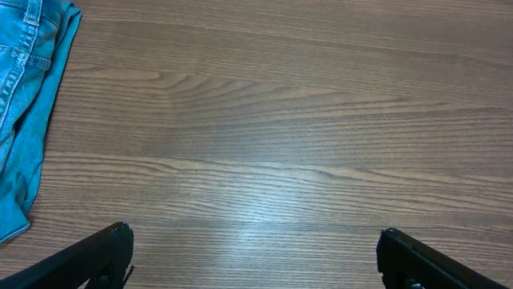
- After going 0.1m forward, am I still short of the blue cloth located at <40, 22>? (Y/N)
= Y
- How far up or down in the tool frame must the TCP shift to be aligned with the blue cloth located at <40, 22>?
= up: 0.068m
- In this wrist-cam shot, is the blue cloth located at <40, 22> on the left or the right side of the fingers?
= left
